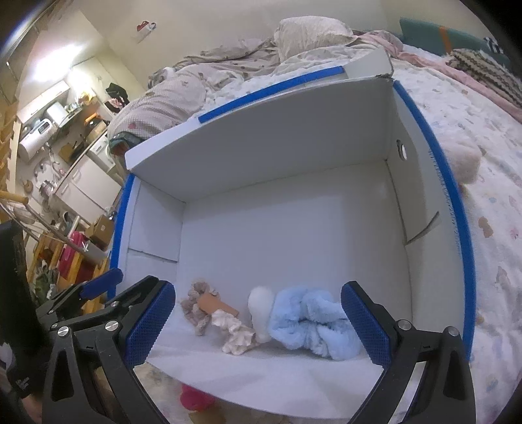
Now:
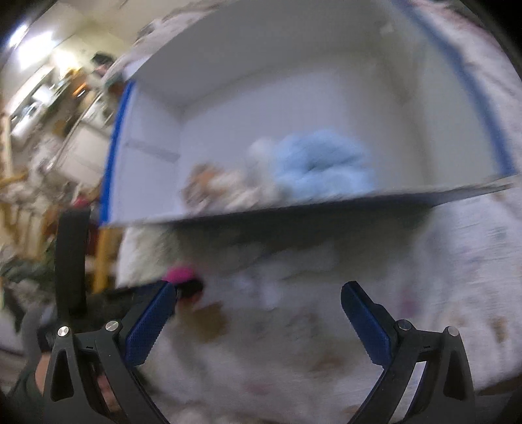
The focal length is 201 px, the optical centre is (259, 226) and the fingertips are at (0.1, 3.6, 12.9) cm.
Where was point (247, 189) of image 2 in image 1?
[246, 331]
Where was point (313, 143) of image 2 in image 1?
[309, 303]
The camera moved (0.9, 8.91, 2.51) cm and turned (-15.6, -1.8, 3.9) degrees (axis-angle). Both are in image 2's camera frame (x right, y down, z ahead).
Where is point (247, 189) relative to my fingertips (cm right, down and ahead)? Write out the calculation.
In image 1: (246, 331)
Lens distortion: too large to triangulate
Depth ≈ 17.9 cm
Right of the camera = (x - centre x) × depth / focal length = (247 - 259) × 17.9 / 201 = -1.1 cm
Down from the camera = (y - centre y) × depth / focal length = (189 - 226) × 17.9 / 201 = -3.3 cm
From the fingertips = (right, down, depth) - fingertips = (-1.1, -3.3, 17.9) - (0.1, 3.6, 12.9) = (-1.2, -6.9, 5.0) cm
Between the fingers? no
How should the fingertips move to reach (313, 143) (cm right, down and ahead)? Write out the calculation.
In image 1: (309, 303)
Lens distortion: too large to triangulate
Depth ≈ 15.7 cm
Right of the camera ≈ 4.6 cm
Down from the camera ≈ -7.0 cm
From the fingertips = (right, down, depth) - fingertips = (4.6, -7.0, 15.7) - (0.1, 3.6, 12.9) = (4.5, -10.6, 2.8) cm
Between the fingers? no
